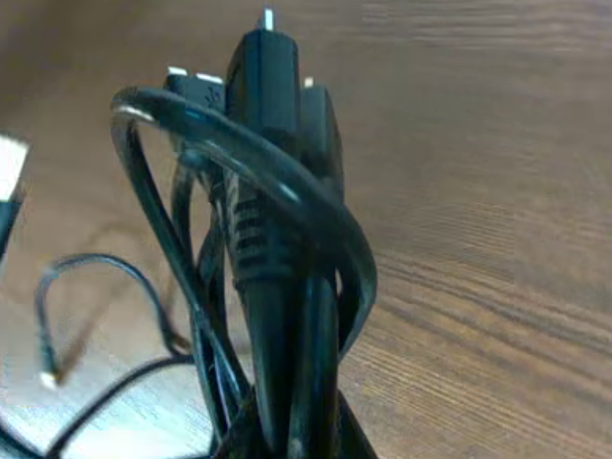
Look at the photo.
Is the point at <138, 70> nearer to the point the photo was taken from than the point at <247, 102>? no
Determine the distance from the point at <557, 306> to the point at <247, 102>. approx. 197 millimeters
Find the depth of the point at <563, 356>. approx. 226 millimeters
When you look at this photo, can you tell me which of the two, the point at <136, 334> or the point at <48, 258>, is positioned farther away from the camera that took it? the point at <48, 258>
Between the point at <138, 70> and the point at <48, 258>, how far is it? approx. 184 millimeters
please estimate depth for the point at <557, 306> approx. 233 millimeters
